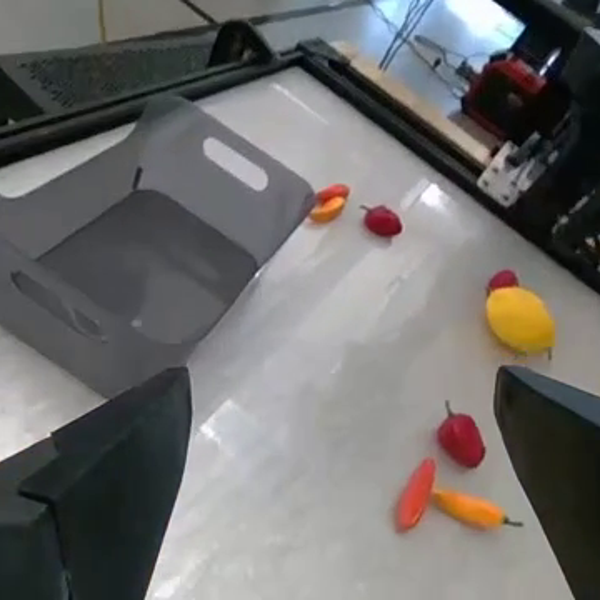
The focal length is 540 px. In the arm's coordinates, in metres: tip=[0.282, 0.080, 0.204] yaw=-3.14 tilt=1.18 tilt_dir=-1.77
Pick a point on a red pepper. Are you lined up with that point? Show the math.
Red pepper: at (457, 434)
Going straight down, the gripper lands: below the picture
Offset right in the picture: about 0.201 m
Offset up in the picture: about 0.143 m
Picture right, in the arm's axes = (cos(yaw), sin(yaw)) = (cos(-3.14), sin(-3.14)) = (-1.000, -0.002)
Picture up, in the arm's axes = (-sin(yaw), cos(yaw)) = (0.002, -1.000)
Move = offset right * picture right + offset up * picture up = 0.201 * (-1.000, -0.002) + 0.143 * (0.002, -1.000) = (-0.201, -0.143) m
New position = tip + move = (0.282, 0.080) + (-0.201, -0.143) = (0.081, -0.063) m
Length of the move = sqrt((-0.201)^2 + (-0.143)^2) = 0.247 m
Lined up (within 0.02 m)? 0.247 >= 0.02, so no
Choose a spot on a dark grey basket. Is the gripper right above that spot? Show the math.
Dark grey basket: at (124, 252)
Going straight down, the gripper lands: below the picture
Offset right in the picture: about -0.054 m
Offset up in the picture: about 0.236 m
Picture right, in the arm's axes = (cos(yaw), sin(yaw)) = (cos(-3.14), sin(-3.14)) = (-1.000, -0.002)
Picture up, in the arm's axes = (-sin(yaw), cos(yaw)) = (0.002, -1.000)
Move = offset right * picture right + offset up * picture up = -0.054 * (-1.000, -0.002) + 0.236 * (0.002, -1.000) = (0.054, -0.236) m
New position = tip + move = (0.282, 0.080) + (0.054, -0.236) = (0.336, -0.156) m
Length of the move = sqrt(0.054^2 + (-0.236)^2) = 0.242 m
Lined up (within 0.02 m)? 0.242 >= 0.02, so no
